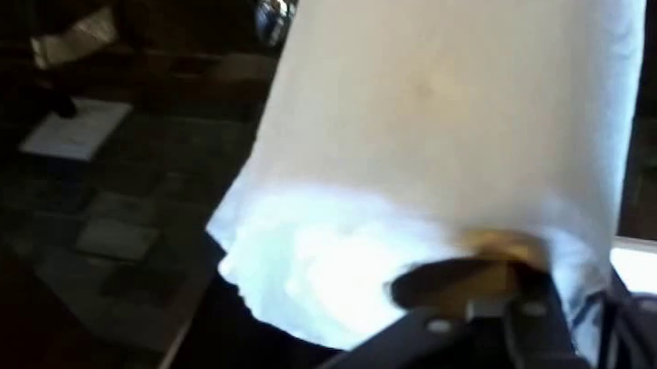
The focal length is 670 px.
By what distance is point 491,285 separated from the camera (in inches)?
5.37

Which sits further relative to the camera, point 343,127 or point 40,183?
point 40,183

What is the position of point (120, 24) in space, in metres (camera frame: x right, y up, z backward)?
(-0.309, 0.242, -1.083)

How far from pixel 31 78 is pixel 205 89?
1.007ft

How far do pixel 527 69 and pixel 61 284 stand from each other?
29.63 inches

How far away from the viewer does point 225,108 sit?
3.152 feet

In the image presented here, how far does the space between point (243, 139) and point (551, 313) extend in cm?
80.2

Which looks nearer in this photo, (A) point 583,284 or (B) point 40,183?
(A) point 583,284

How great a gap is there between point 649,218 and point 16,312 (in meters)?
0.60

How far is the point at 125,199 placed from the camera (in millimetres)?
875

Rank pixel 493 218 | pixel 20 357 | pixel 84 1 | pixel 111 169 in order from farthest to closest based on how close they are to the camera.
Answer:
pixel 84 1 > pixel 111 169 > pixel 20 357 > pixel 493 218

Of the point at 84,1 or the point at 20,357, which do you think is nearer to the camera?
the point at 20,357

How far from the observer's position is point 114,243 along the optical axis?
2.709 feet

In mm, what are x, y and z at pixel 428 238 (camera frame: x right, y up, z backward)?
(21, -11, -138)

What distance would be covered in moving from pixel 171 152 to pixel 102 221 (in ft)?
0.41

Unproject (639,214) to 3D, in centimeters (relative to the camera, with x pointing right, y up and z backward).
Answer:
(33.1, -3.2, -67.3)

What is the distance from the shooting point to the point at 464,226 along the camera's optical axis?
0.13 m

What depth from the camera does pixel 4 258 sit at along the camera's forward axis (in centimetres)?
57.4

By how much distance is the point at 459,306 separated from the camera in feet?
0.46

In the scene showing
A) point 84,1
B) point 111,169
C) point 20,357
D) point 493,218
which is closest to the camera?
point 493,218

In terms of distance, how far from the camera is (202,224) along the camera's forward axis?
0.82 metres

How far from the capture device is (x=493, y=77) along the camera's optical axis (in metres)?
0.14

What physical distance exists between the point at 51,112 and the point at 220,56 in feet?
0.83
